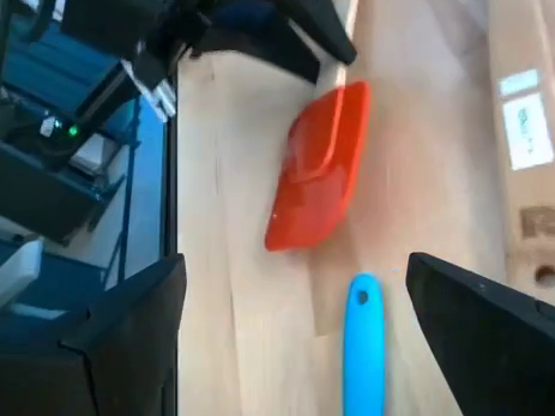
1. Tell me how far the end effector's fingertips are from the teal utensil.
6.7 centimetres
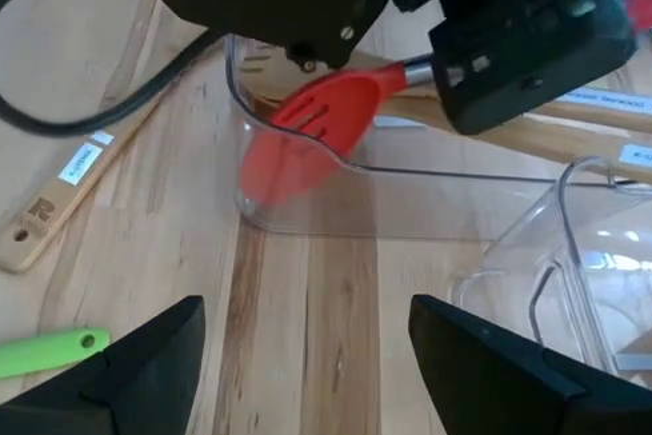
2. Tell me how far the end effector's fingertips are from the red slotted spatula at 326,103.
13.5 centimetres
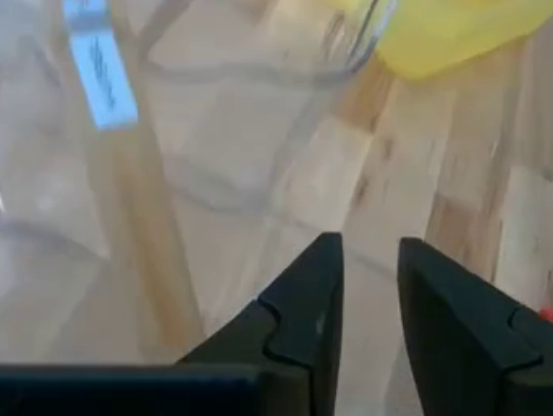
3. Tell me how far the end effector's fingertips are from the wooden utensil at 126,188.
8.2 centimetres
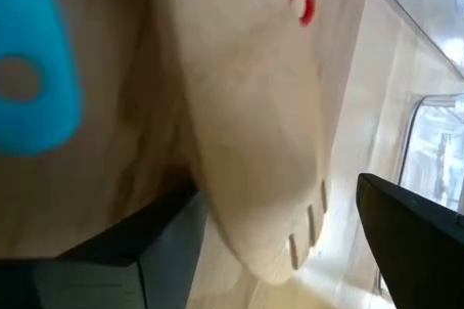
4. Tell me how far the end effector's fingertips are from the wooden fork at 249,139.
3.9 centimetres
